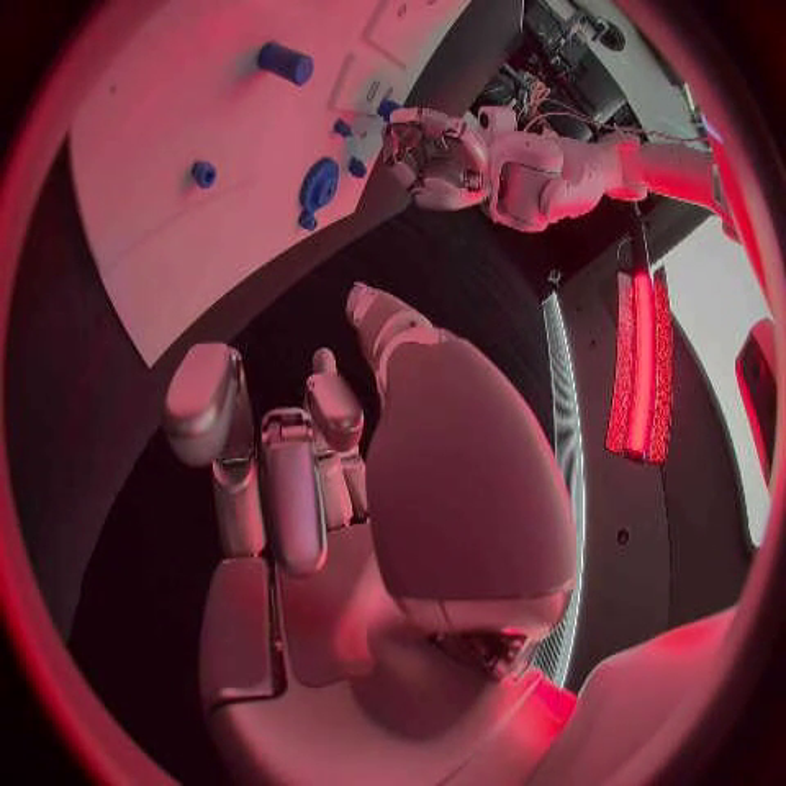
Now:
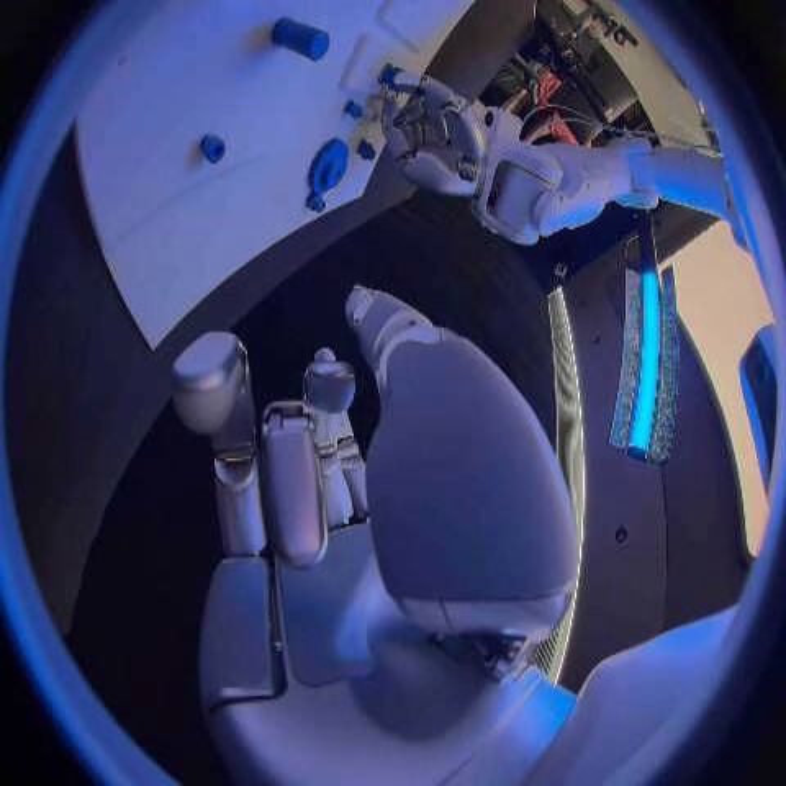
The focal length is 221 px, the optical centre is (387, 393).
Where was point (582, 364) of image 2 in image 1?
[578, 368]
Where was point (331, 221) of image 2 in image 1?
[324, 238]
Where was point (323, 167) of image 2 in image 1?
[314, 186]
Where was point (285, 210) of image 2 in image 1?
[278, 229]
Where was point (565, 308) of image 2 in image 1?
[560, 314]
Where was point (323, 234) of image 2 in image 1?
[317, 251]
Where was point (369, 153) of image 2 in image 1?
[360, 170]
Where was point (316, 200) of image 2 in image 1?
[308, 218]
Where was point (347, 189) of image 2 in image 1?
[340, 206]
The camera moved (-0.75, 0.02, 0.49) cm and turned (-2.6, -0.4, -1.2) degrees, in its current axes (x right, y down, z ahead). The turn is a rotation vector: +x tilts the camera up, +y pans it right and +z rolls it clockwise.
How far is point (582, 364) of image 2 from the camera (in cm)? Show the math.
In image 1: (578, 368)
Lens distortion: too large to triangulate
Depth ≈ 133.5 cm
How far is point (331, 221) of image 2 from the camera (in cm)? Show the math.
In image 1: (324, 238)
Lens distortion: too large to triangulate
Depth ≈ 36.5 cm
